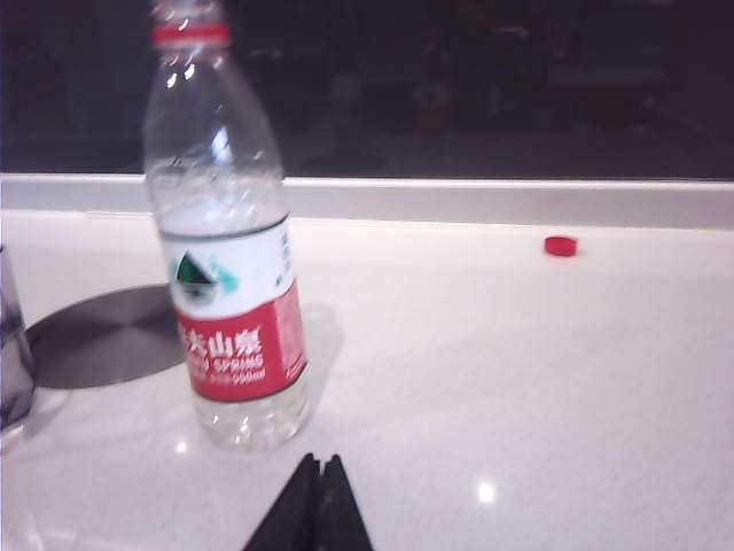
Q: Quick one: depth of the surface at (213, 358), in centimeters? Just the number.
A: 25.1
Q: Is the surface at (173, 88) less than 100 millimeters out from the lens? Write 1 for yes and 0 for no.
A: 0
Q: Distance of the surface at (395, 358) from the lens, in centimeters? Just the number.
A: 37.3
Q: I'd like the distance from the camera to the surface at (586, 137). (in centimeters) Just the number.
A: 61.4
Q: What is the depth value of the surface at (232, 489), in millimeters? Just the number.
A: 267
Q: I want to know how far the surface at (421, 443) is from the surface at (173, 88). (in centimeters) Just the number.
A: 21.6
